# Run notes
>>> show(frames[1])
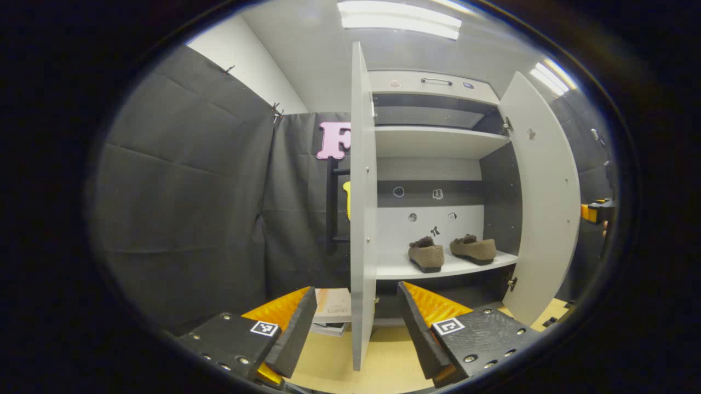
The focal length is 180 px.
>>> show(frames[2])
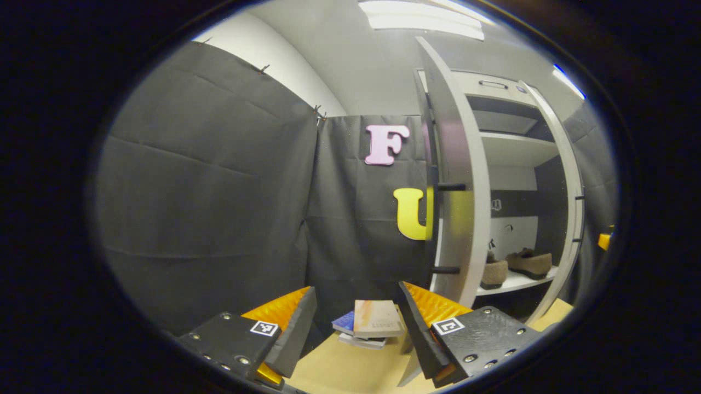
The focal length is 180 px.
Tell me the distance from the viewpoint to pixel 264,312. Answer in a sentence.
It's 79 millimeters away.
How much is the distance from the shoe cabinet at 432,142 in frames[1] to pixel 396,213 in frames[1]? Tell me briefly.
About 356 millimeters, straight-line.
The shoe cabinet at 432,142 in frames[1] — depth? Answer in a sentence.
The depth is 559 millimeters.
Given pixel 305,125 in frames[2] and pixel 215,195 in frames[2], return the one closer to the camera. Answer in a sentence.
I'd say pixel 215,195 in frames[2].
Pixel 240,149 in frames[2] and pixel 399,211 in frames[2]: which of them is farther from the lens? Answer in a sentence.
Pixel 399,211 in frames[2] is farther.
